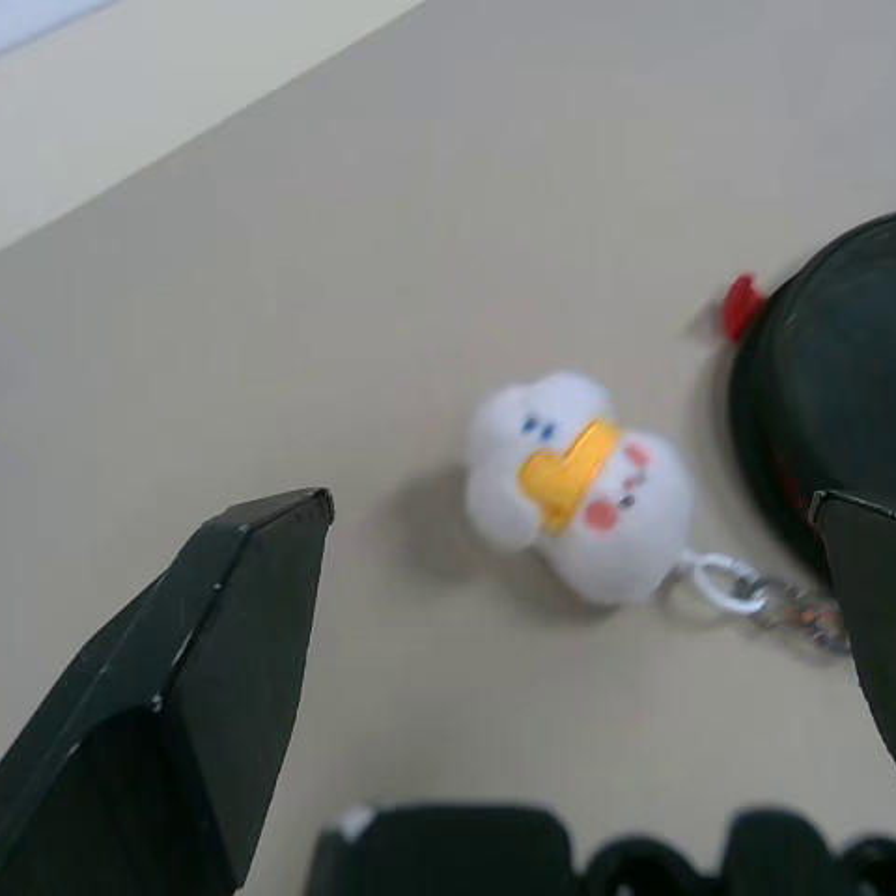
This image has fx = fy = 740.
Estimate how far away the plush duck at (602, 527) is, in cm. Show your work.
Physical size ~ 4.5 cm
Endpoints: (562, 575), (671, 446)
Size in pixels = sqrt((671 - 562)**2 + (575 - 446)**2) = 169 px
Distance from the camera = focal length * physical size / size in pixels = 740 * 4.5 / 169 = 19.7 cm
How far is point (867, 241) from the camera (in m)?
0.25
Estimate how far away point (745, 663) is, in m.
0.19
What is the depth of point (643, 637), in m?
0.20
